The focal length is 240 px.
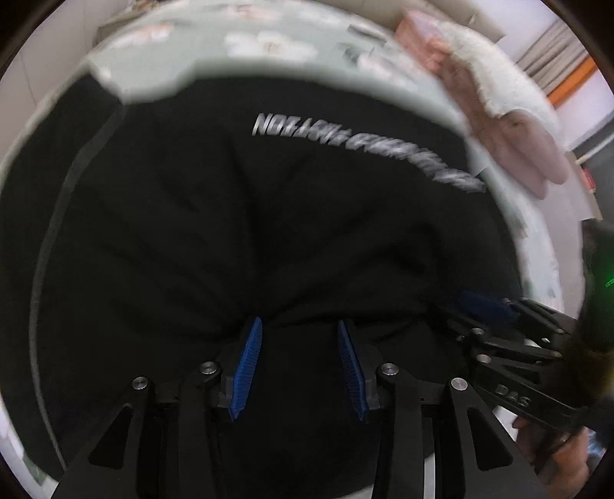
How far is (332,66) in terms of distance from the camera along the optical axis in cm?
34.6

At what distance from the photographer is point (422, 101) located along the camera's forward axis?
17.09 inches

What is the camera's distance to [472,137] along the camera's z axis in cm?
49.8

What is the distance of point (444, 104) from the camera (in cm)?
51.8

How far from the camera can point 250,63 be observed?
275 millimetres

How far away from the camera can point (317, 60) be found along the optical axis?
1.120ft

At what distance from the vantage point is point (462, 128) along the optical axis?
0.488 meters

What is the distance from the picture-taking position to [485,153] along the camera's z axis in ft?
1.612

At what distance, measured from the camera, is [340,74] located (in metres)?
0.342
